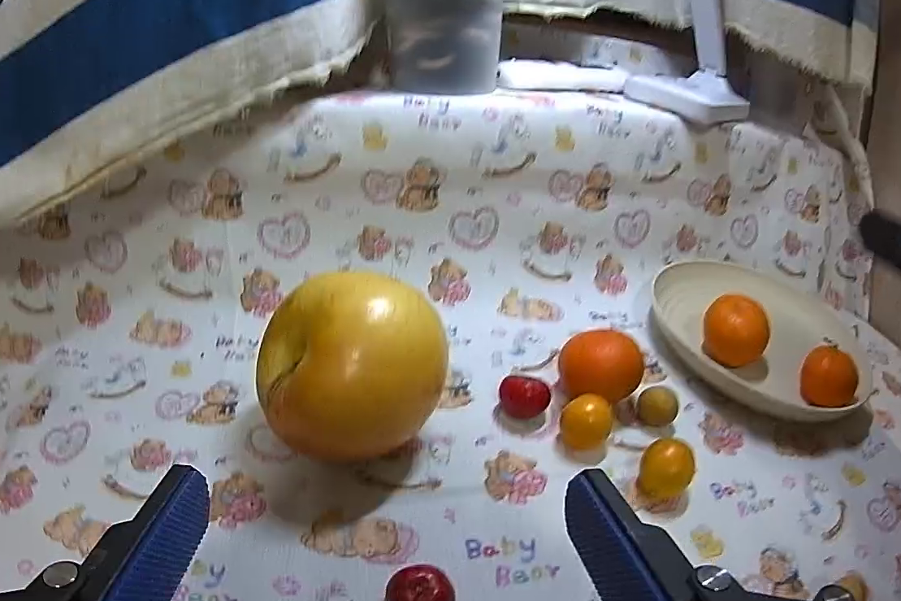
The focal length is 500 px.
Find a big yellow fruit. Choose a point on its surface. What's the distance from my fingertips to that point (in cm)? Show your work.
Where the fingertips would meet: pixel (381, 464), depth ≈ 13.1 cm
Big yellow fruit: pixel (352, 366), depth ≈ 19.2 cm
Forward = object depth - fingertip depth = 19.2 - 13.1 = 6.1 cm
Right of the fingertips ≈ -1.2 cm
Down from the fingertips ≈ -2.3 cm
Straight-line distance = √(forward² + right² + down²) = √(6.1² + (-1.2)² + (-2.3)²) = 6.6 cm
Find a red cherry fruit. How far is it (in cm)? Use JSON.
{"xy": [419, 594], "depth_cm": 16.0}
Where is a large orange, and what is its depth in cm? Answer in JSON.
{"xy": [599, 362], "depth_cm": 24.3}
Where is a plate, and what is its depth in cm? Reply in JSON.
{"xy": [686, 289], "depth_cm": 34.8}
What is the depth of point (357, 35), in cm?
28.7
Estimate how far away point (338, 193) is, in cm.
31.9
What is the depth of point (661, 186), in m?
0.337
